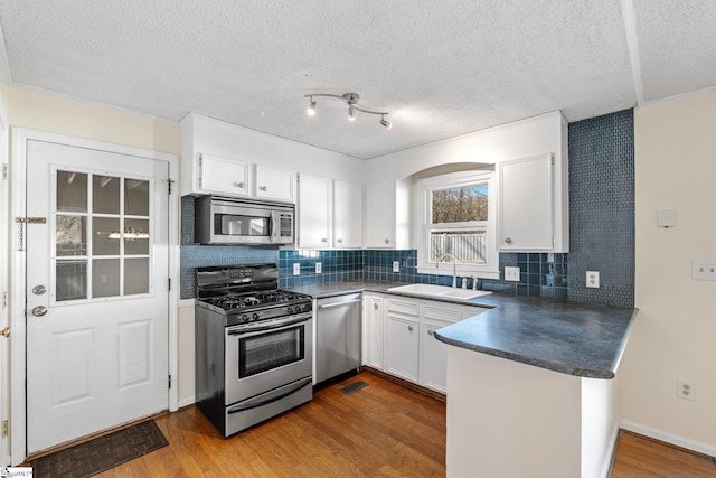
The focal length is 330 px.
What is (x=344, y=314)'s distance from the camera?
10.8ft

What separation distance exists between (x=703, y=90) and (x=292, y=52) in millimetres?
2584

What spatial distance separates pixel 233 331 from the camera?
2.43 metres

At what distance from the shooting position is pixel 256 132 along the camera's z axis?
9.67ft

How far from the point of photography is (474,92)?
2.19 metres

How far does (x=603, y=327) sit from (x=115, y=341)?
3.26 m

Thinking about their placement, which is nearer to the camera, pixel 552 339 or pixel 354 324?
pixel 552 339

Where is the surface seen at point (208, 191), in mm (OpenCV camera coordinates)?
(-1189, -374, 2654)

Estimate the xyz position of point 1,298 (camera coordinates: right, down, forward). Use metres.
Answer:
(-2.03, 0.34, 1.90)

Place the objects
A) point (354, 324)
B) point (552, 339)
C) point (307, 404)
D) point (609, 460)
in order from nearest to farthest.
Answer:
point (552, 339) < point (609, 460) < point (307, 404) < point (354, 324)

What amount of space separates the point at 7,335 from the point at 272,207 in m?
1.90

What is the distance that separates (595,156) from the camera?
2.59 meters

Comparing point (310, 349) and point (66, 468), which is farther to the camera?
point (310, 349)

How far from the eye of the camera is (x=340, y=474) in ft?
6.59

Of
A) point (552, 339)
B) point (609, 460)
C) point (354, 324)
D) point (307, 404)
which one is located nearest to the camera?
point (552, 339)

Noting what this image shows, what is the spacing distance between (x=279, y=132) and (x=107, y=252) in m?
1.64

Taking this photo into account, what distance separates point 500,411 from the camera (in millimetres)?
1528

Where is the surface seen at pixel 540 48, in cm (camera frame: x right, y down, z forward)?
(93, -96, 169)

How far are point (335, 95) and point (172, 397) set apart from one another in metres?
2.67

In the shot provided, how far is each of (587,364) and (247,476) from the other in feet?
6.36

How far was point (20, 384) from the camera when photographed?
2104 millimetres

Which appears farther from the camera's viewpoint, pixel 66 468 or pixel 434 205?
pixel 434 205

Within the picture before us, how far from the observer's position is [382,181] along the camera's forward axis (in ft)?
12.4
